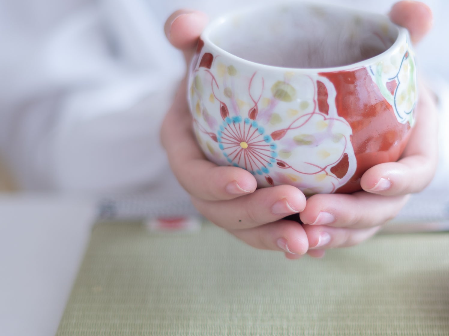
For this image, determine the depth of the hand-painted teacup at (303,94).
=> 36.8 cm
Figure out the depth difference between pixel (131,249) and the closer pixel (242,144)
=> 8.1 cm
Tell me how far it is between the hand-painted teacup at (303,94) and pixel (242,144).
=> 4.1 cm
